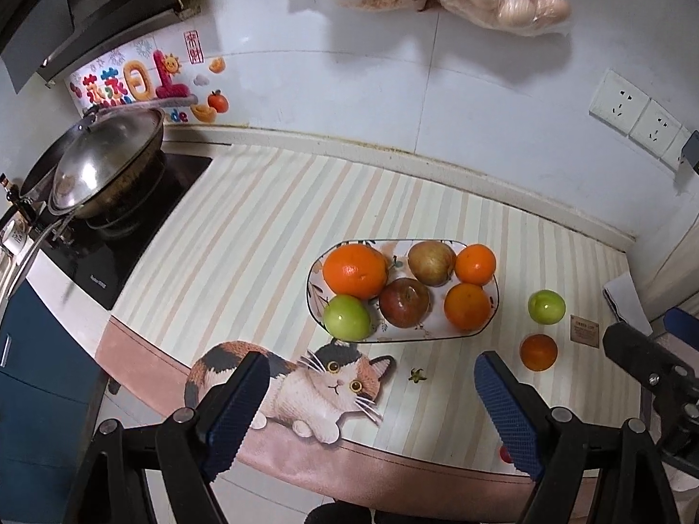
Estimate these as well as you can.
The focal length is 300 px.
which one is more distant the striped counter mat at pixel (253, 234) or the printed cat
The more distant is the striped counter mat.
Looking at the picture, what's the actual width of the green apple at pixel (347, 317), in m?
Probably around 0.060 m.
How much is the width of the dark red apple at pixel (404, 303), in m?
0.064 m, roughly.
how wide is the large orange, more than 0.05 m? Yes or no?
yes
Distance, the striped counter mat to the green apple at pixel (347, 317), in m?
Estimated: 0.248 m.
